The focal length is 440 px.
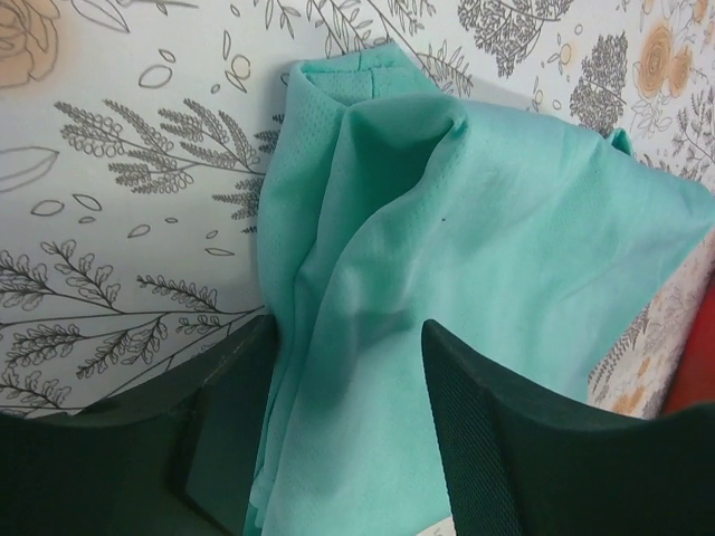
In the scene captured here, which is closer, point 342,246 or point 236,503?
point 236,503

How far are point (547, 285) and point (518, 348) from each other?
3.3cm

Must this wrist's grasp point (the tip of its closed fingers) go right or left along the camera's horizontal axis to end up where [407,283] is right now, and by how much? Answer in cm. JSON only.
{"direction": "right", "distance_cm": 1.9}

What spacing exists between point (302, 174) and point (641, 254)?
0.647ft

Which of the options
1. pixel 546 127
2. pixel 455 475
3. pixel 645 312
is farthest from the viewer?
pixel 645 312

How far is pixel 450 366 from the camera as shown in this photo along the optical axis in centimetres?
10.2

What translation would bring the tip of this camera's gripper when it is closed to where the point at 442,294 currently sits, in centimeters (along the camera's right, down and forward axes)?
(3.6, -1.0, 1.2)

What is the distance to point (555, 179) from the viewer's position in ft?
0.54

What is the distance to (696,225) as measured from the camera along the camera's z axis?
231 mm

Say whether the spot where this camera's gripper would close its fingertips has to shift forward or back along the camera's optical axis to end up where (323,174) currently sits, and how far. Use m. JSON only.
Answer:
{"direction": "back", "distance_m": 0.019}

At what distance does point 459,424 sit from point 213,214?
3.50 inches

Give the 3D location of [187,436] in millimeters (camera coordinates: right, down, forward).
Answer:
(-27, 27, 72)

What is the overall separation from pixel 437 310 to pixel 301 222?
6.2 cm

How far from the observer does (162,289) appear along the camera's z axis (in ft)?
0.42

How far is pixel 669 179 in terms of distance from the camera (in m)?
0.22

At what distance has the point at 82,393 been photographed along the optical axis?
0.12 metres

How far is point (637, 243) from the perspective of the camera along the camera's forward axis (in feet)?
0.71

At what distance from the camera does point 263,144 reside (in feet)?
0.43

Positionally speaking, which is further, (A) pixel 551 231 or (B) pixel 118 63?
(A) pixel 551 231

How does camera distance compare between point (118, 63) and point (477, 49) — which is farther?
point (477, 49)

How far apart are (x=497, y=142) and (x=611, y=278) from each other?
0.478ft

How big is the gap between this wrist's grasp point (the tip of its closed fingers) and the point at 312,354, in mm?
19

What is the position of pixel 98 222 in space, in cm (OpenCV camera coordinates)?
(-6.5, -1.3, 11.3)

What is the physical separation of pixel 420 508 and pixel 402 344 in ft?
0.28

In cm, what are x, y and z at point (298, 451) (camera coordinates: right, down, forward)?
(-1.6, 5.9, 14.3)

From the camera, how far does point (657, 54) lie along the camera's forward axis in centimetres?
25.8

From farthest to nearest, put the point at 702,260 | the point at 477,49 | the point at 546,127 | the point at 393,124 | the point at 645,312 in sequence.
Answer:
1. the point at 702,260
2. the point at 645,312
3. the point at 477,49
4. the point at 546,127
5. the point at 393,124
